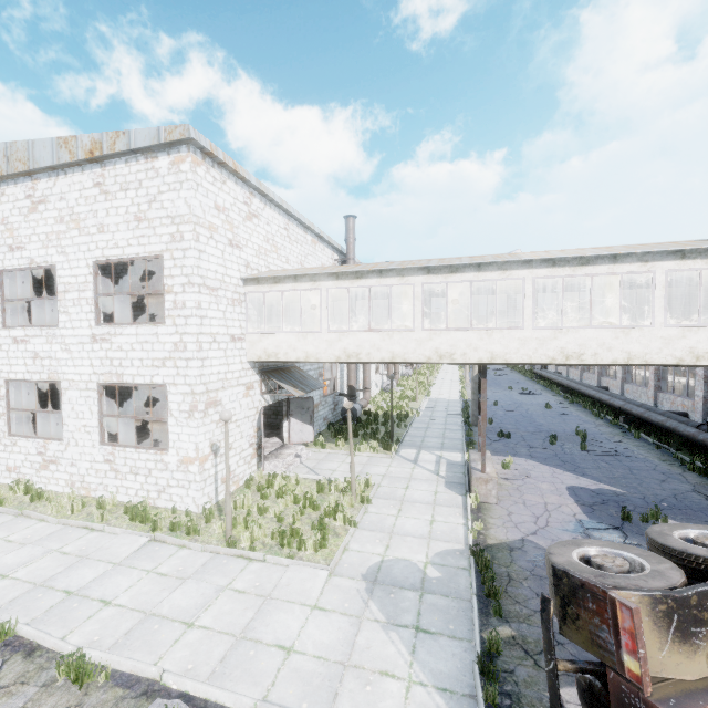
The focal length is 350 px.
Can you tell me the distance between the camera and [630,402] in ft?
73.0

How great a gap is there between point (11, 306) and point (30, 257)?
1298cm

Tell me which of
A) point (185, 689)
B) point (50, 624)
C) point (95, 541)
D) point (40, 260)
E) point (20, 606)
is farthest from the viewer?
point (40, 260)

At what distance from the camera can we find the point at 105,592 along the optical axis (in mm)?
7422

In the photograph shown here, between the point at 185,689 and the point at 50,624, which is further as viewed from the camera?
the point at 50,624

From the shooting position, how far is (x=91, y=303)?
38.3 ft

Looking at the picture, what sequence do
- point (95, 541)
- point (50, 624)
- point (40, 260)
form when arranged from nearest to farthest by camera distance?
point (50, 624) < point (95, 541) < point (40, 260)

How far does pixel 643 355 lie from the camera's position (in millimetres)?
9656

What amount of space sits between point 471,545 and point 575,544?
4.89 meters

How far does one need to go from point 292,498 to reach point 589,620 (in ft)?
30.1

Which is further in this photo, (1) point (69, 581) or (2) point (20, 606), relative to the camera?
(1) point (69, 581)

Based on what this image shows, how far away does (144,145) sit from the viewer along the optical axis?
1045cm

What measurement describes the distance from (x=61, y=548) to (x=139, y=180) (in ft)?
34.5

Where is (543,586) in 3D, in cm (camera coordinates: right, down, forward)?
(400, 491, 747)

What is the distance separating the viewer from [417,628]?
641 cm

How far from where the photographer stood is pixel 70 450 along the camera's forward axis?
12219 mm

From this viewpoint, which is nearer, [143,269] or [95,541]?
[95,541]

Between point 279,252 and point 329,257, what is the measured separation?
643 centimetres

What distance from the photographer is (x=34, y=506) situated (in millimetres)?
11375

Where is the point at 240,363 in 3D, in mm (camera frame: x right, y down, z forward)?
(-4091, 339, 12773)

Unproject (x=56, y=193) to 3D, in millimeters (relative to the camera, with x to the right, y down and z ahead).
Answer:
(-9990, -5414, 11906)

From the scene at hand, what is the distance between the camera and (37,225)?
481 inches

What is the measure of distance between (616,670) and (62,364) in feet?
50.8
